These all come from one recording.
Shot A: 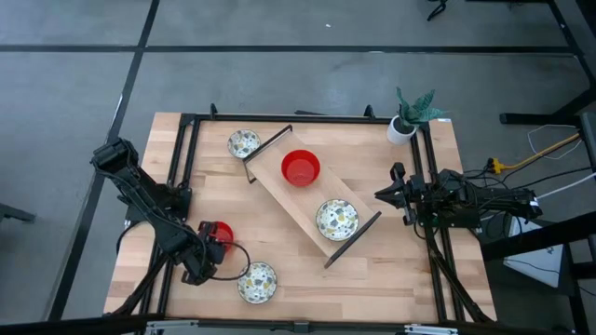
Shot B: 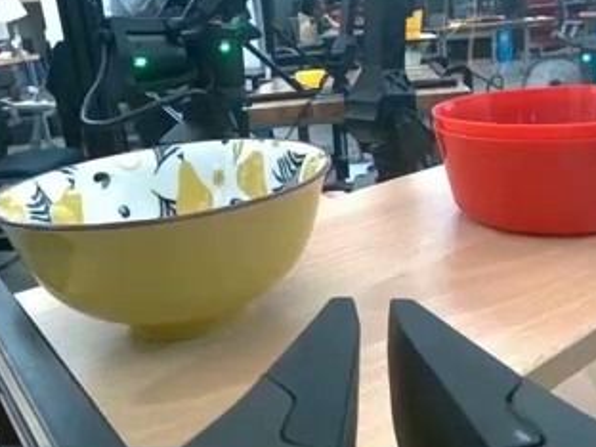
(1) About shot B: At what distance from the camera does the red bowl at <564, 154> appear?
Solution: I'd say 10.0 inches.
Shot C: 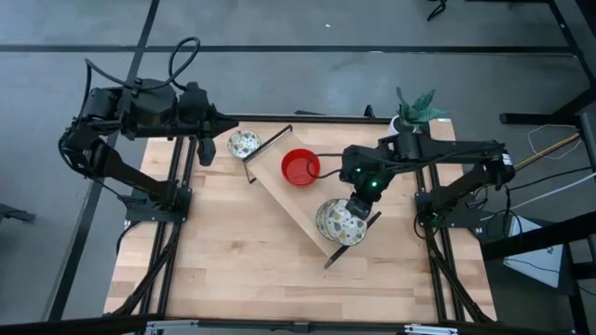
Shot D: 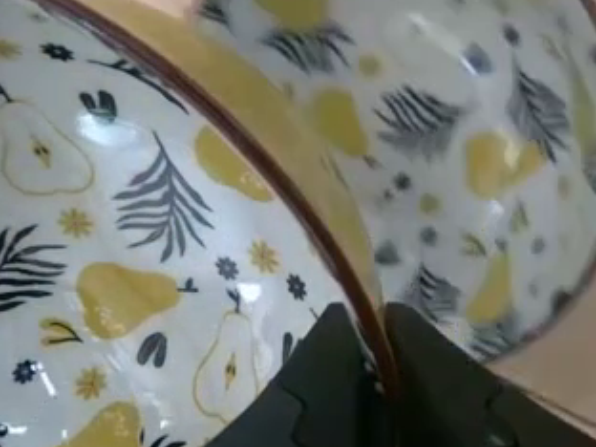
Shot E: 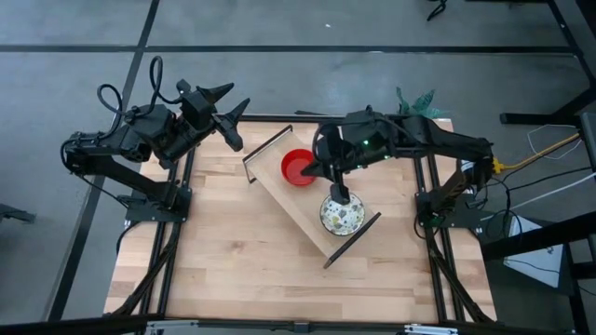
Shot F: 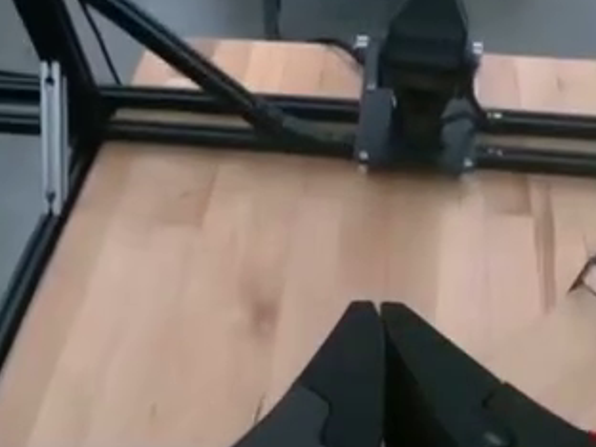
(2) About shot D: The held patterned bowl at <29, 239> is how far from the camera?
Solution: 6.1 inches, roughly.
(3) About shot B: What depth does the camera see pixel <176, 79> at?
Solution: The camera is 23.3 inches from pixel <176, 79>.
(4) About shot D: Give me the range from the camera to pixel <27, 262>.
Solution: Roughly 6.2 inches from the viewpoint.
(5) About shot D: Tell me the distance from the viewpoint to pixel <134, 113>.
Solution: Looks like 5.4 inches.
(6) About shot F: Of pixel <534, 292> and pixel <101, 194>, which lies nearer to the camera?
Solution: Pixel <534, 292> is in front.
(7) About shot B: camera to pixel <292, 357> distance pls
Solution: Looks like 3.2 inches.
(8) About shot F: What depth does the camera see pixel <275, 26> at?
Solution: The depth is 83.6 inches.
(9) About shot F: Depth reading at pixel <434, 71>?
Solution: Depth: 22.6 inches.
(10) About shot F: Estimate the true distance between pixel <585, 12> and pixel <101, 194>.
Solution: Just about 83.9 inches.
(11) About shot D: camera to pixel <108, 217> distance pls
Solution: It's 6.1 inches away.
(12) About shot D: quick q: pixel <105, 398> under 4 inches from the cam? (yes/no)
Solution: no
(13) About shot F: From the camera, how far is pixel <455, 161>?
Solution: About 25.4 inches from the camera.
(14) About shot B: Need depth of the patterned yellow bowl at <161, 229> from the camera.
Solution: Approximately 6.8 inches.
